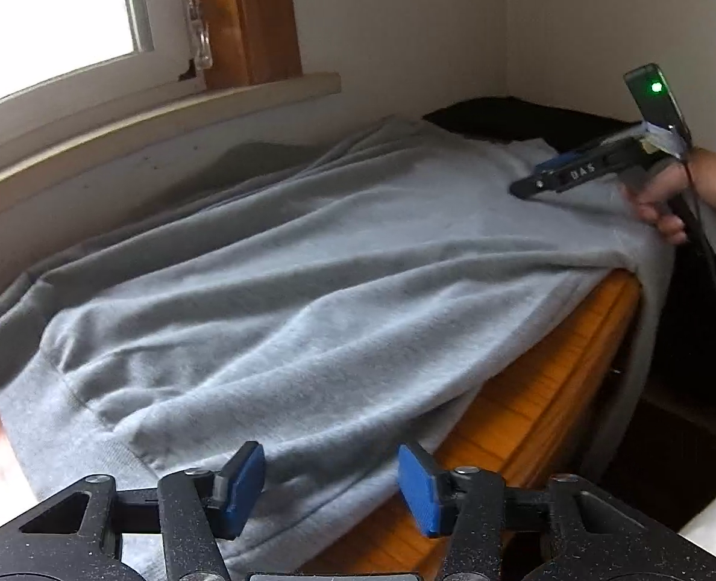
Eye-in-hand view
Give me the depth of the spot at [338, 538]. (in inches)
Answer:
5.8 in.
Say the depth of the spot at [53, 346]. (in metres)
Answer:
0.243 m.
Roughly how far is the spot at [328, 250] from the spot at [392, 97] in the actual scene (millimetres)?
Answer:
439 mm.
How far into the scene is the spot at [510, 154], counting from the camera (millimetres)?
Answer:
514 mm.
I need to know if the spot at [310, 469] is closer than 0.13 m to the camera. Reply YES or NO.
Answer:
NO.
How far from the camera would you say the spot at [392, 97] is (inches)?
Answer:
26.0 in.
